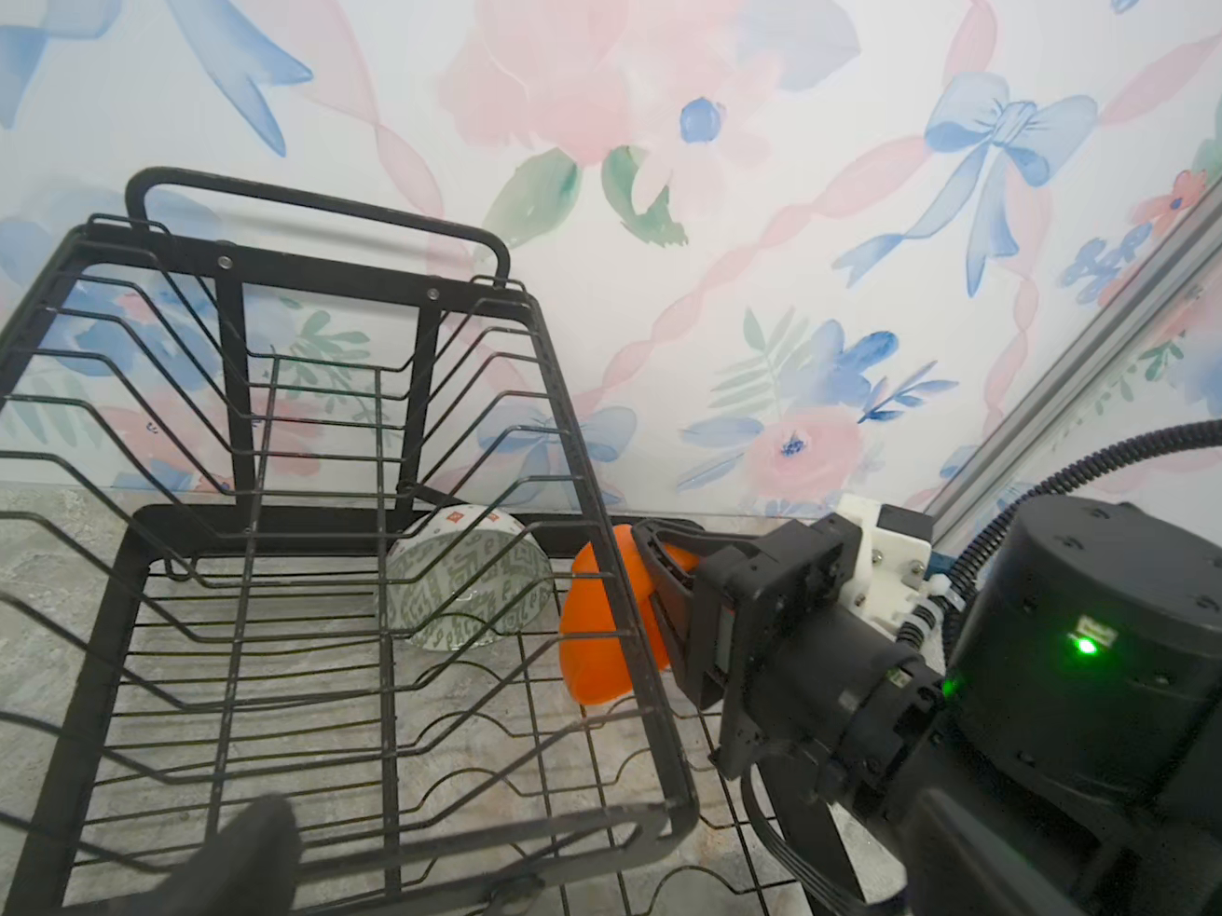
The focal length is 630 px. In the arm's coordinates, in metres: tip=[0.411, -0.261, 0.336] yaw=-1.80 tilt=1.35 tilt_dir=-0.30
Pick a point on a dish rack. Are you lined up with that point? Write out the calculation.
Dish rack: at (322, 266)
Spot straight below the gripper: below the image
Offset right in the image ≈ -0.119 m
Offset up in the image ≈ 0.256 m
Image right, in the arm's axes = (cos(yaw), sin(yaw)) = (cos(-1.80), sin(-1.80)) = (-0.227, -0.974)
Image up, in the arm's axes = (-sin(yaw), cos(yaw)) = (0.974, -0.227)
Move = offset right × image right + offset up × image up = -0.119 × (-0.227, -0.974) + 0.256 × (0.974, -0.227) = (0.276, 0.058) m
New position = tip + move = (0.411, -0.261) + (0.276, 0.058) = (0.687, -0.203) m
Length of the move = √(0.276² + 0.058²) = 0.282 m
Lined up (within 0.02 m)? 0.282 ≥ 0.02, so no
